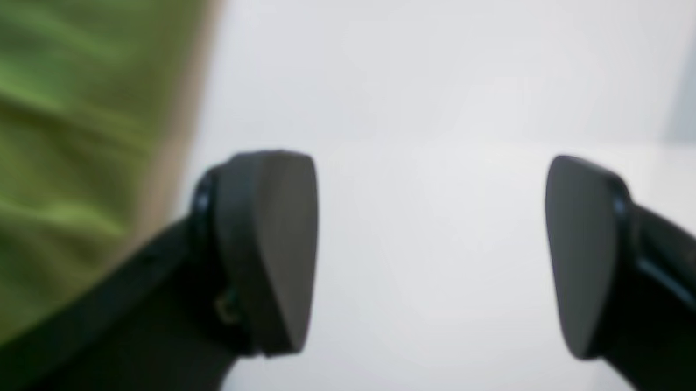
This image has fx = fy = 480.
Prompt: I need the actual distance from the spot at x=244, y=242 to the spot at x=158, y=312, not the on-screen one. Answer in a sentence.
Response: From the spot at x=244, y=242 to the spot at x=158, y=312 it is 1.6 cm.

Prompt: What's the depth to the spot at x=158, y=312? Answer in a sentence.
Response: In camera coordinates, the spot at x=158, y=312 has a depth of 7.6 cm.

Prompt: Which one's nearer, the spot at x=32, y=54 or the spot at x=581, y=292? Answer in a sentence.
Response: Between the spot at x=32, y=54 and the spot at x=581, y=292, the one closer to the camera is the spot at x=581, y=292.

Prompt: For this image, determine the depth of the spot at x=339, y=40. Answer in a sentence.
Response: The camera is separated from the spot at x=339, y=40 by 23.0 cm.

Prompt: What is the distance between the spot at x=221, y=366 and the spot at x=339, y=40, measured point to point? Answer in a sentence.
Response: The direct distance between the spot at x=221, y=366 and the spot at x=339, y=40 works out to 17.5 cm.

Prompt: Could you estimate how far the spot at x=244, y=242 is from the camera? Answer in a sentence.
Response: From the viewpoint of this photo, the spot at x=244, y=242 is 8.0 cm away.

